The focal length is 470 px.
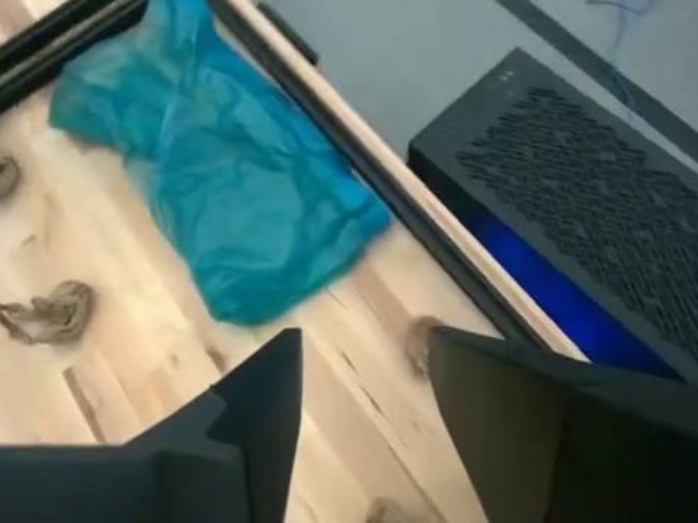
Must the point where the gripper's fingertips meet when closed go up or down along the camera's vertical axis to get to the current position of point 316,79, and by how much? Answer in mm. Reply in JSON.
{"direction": "up", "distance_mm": 221}

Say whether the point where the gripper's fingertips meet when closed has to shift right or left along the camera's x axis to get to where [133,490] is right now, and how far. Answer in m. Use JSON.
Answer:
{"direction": "left", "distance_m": 0.022}

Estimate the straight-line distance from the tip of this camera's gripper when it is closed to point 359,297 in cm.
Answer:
34.6

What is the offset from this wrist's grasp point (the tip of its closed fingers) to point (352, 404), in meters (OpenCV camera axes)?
(-0.001, 0.111, 0.317)

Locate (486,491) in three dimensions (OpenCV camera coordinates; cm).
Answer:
(2.2, 3.7, 7.5)

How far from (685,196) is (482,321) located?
437 millimetres

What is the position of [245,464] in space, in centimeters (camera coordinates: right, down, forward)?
(-1.4, 2.8, 6.4)

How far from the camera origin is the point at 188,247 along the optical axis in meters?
0.47

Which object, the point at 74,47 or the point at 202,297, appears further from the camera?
the point at 74,47

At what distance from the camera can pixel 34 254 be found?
1.616 ft

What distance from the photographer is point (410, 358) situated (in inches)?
17.13

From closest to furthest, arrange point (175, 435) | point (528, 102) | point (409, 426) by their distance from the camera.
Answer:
1. point (175, 435)
2. point (409, 426)
3. point (528, 102)

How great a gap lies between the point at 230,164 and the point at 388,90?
1047 millimetres

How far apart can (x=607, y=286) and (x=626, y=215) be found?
109 mm

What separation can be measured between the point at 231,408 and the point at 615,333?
691 millimetres

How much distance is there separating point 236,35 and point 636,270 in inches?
23.37

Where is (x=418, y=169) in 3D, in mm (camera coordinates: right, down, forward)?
(108, -146, 753)

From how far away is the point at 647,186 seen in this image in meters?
0.68

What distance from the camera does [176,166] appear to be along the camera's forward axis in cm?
48.6

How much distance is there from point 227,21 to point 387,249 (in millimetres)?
338

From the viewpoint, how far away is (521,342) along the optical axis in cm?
42.2

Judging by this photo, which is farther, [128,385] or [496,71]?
[496,71]

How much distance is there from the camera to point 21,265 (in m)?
0.49

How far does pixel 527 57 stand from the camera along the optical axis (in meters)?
0.75

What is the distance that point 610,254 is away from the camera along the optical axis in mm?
654

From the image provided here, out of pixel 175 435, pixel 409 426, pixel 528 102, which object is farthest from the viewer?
pixel 528 102

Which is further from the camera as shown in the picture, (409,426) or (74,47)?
(74,47)
